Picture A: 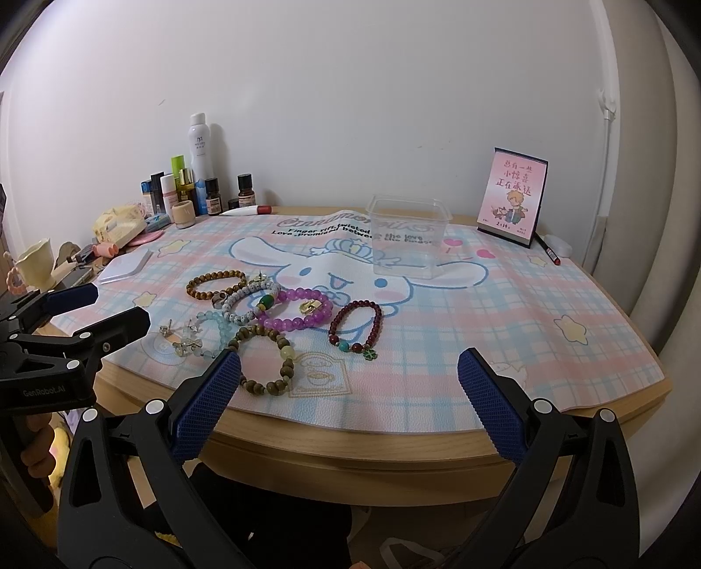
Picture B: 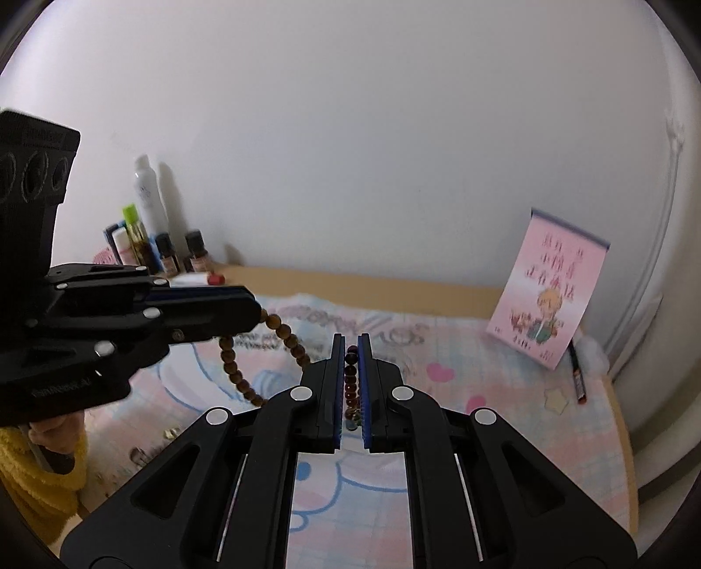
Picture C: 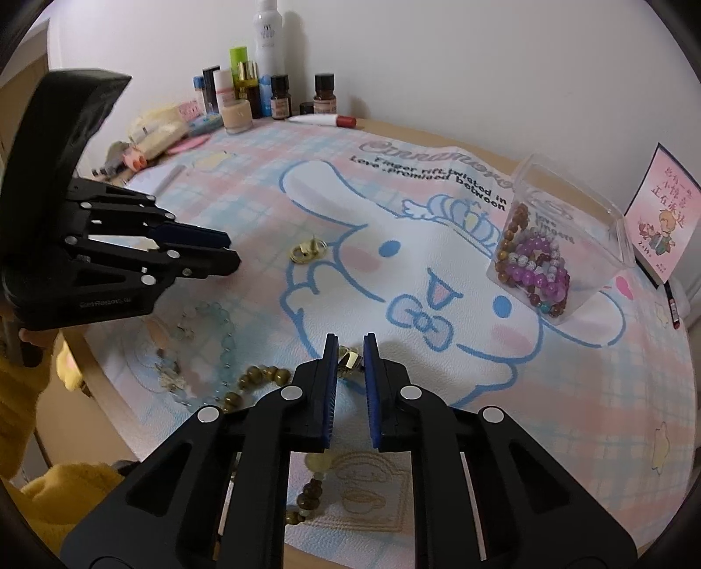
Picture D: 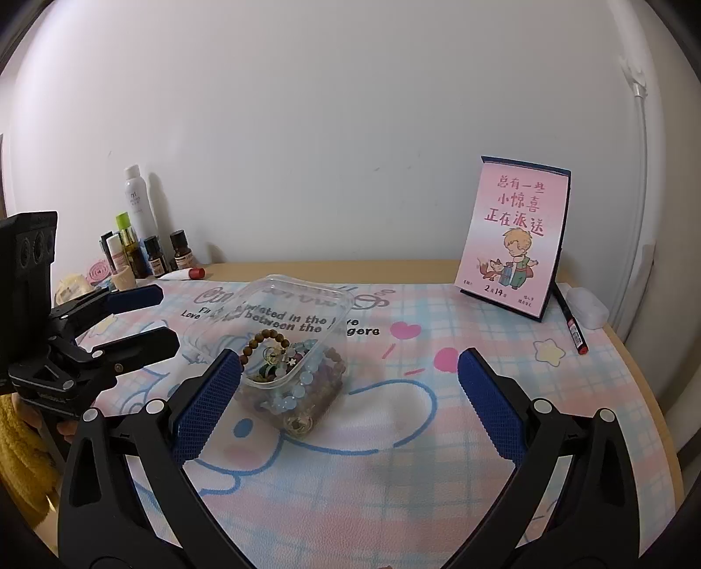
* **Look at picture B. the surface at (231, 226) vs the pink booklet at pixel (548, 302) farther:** surface at (231, 226)
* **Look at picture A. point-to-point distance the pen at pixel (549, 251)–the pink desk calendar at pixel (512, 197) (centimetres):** 11.1
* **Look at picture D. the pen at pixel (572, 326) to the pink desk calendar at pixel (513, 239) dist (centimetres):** 11.0
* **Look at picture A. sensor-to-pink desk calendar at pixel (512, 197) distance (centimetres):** 37.9
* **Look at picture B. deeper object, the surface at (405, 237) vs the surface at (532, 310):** surface at (405, 237)
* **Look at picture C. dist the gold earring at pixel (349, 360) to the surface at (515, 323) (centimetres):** 11.0
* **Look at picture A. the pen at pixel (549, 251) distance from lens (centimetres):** 35.9
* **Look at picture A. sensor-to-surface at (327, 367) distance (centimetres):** 19.3
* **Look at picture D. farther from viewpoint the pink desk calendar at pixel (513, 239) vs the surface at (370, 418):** pink desk calendar at pixel (513, 239)
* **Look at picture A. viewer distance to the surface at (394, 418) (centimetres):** 15.5
